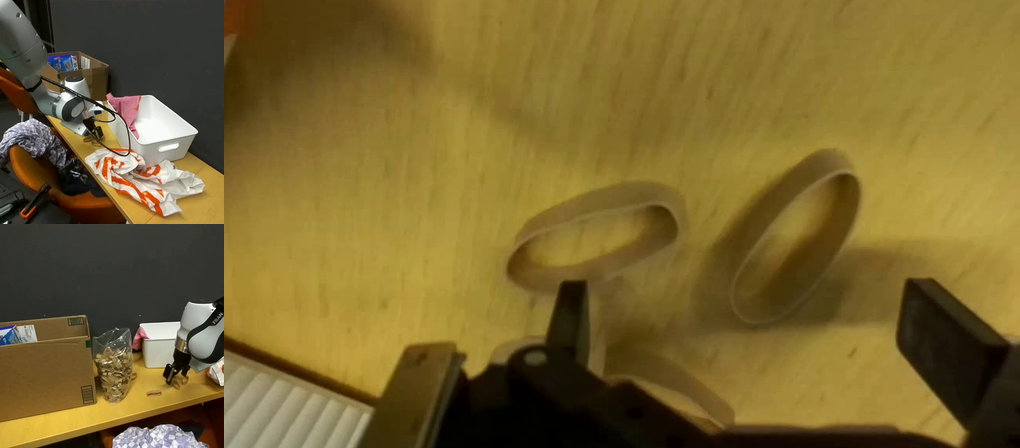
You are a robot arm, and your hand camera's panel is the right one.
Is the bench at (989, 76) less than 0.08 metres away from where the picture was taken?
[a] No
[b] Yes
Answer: a
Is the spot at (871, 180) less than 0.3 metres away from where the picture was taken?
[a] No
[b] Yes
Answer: b
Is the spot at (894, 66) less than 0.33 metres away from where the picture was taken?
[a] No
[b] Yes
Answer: b
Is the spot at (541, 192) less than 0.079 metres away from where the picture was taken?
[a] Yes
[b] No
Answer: b
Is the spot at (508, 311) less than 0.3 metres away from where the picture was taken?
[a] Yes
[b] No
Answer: a
